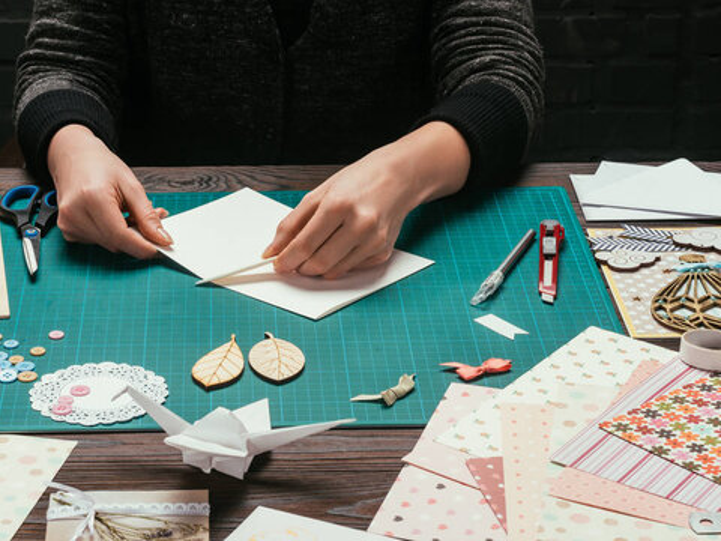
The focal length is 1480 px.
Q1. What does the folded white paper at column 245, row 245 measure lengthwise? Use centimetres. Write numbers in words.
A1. Twenty-three centimetres

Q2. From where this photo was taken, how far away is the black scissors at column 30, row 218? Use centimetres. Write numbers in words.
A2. One hundred thirty-two centimetres

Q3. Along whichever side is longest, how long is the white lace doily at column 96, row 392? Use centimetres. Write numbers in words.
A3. Ten centimetres

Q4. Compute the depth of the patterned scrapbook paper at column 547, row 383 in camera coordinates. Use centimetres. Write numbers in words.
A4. One hundred eight centimetres

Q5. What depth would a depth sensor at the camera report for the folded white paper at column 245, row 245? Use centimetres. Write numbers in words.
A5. One hundred twenty-seven centimetres

